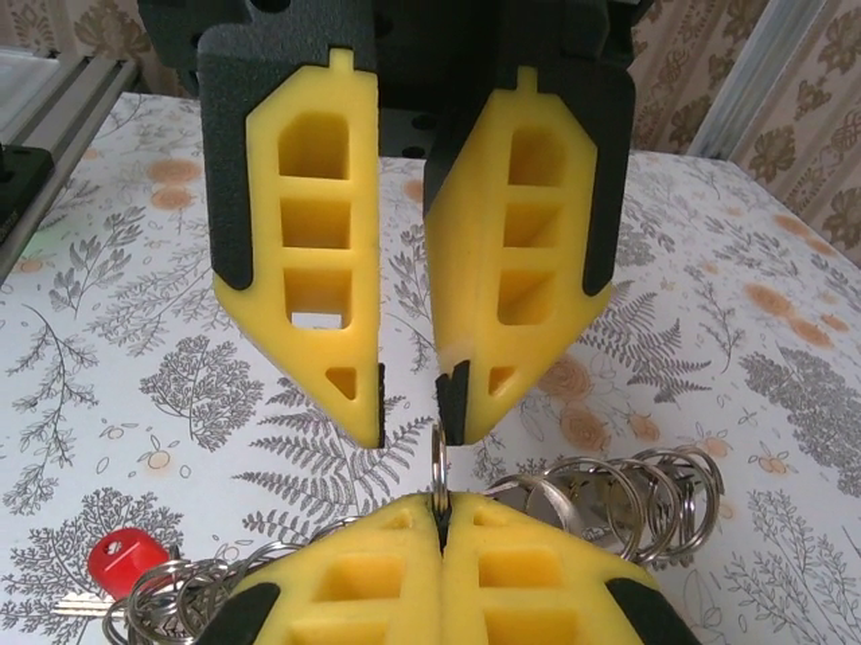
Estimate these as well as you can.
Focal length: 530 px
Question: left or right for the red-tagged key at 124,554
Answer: left

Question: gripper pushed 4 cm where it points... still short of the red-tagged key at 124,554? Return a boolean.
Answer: true

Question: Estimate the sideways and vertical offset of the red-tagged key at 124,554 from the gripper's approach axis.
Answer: 11.6 cm left; 8.9 cm down

